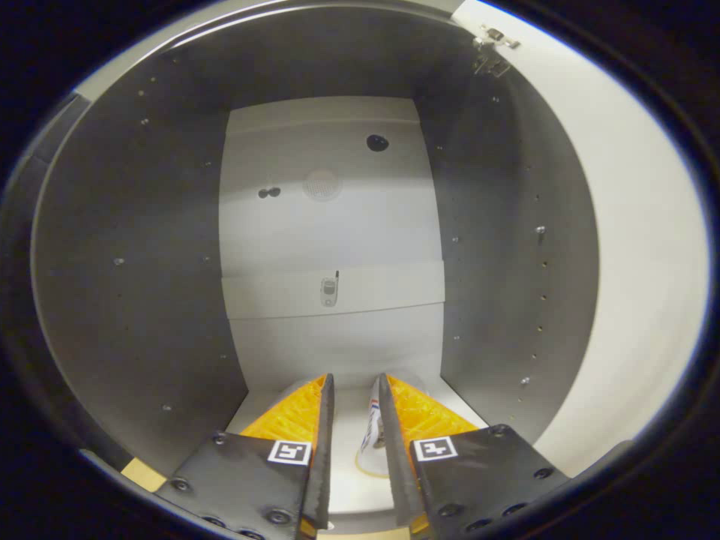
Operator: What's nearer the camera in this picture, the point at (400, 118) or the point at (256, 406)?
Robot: The point at (256, 406).
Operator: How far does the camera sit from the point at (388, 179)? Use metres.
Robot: 0.362 m.
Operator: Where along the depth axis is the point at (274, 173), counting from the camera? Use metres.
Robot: 0.343 m.
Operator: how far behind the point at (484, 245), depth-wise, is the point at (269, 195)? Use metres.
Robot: 0.090 m.
